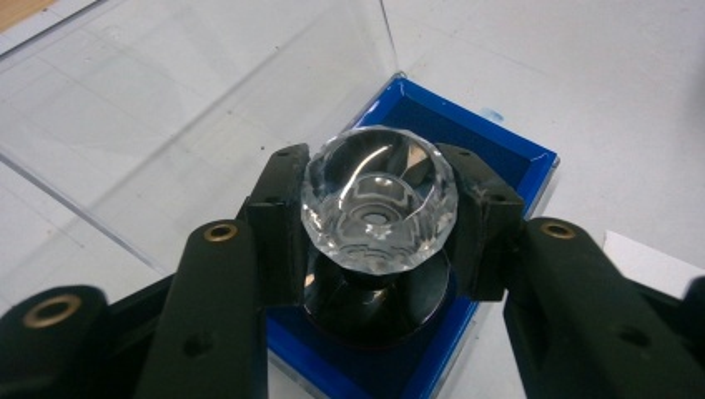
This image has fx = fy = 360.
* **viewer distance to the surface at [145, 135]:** 7.1in
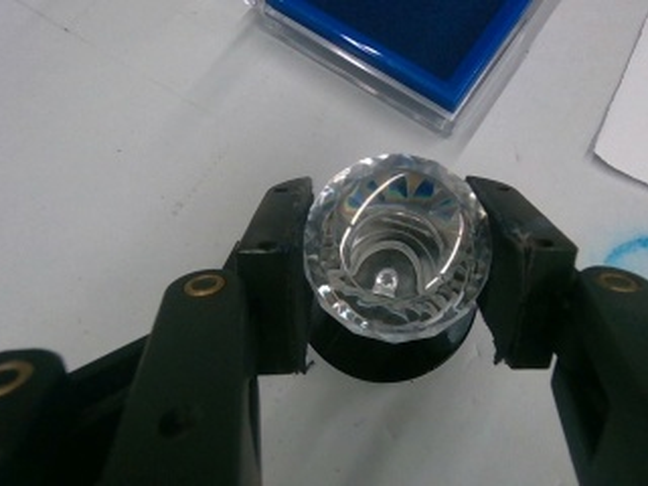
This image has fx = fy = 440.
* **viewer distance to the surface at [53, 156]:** 6.5in
